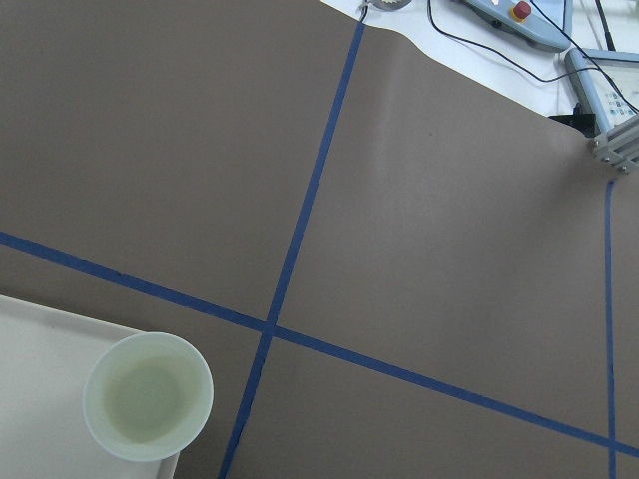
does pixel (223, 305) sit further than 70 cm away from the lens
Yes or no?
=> no
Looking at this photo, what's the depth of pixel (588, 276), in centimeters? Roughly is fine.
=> 57
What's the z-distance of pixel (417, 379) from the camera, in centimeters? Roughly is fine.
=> 45
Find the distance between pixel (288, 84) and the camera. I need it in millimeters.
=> 505
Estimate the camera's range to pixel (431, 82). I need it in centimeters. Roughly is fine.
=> 58
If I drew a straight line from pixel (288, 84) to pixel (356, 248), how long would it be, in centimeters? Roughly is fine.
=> 20
